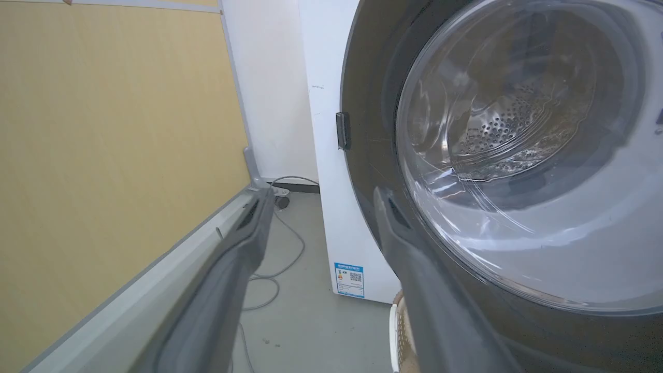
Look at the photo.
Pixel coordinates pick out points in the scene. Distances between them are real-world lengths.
| pixel [127, 128] / pixel [379, 151] distance | 65.4 cm |
| dist pixel [117, 159] to pixel [148, 95] | 19.3 cm |
| camera-to-pixel [117, 159] distance | 63.2 cm |
